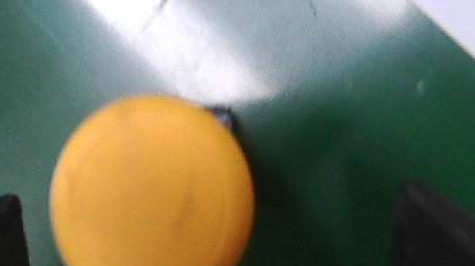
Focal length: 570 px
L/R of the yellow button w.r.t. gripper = left
